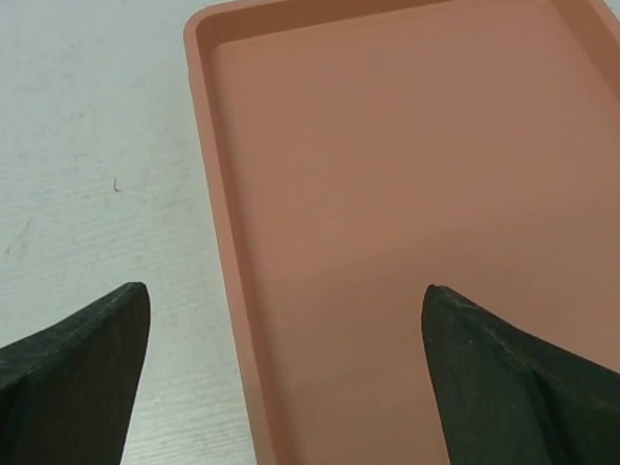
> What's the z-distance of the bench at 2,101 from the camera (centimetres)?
33.5
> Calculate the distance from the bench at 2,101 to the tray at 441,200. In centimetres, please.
26.8
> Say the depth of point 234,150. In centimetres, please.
29.3
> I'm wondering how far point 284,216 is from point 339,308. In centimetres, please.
5.5
